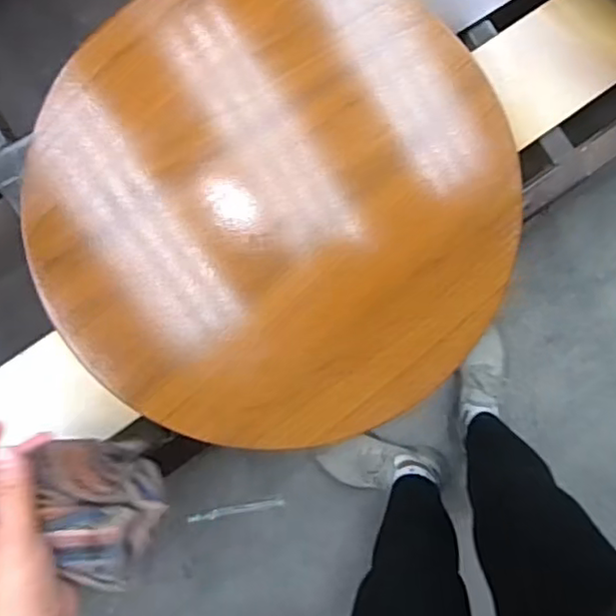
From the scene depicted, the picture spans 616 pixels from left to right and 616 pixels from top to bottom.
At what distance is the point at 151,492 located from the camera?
55.3 centimetres

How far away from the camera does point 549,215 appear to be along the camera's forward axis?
125.6 cm

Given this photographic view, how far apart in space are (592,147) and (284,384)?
1.329ft

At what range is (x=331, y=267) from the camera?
52.9 centimetres

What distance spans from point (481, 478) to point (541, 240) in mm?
560

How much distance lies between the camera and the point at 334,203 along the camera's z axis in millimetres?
521

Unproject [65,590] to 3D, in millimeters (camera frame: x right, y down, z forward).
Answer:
(-163, 190, 498)

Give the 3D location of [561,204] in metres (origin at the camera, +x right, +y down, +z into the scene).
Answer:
(0.553, -0.228, 1.239)

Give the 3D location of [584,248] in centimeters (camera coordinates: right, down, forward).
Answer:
(59.6, -13.2, 123.3)

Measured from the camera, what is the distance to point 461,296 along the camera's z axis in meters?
0.522

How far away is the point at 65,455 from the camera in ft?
1.663

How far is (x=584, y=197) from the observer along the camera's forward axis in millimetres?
1218

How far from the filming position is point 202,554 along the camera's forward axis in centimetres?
139.9

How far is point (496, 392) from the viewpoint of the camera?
1.211 metres

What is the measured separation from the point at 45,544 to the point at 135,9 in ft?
1.332

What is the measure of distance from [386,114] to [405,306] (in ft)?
1.121
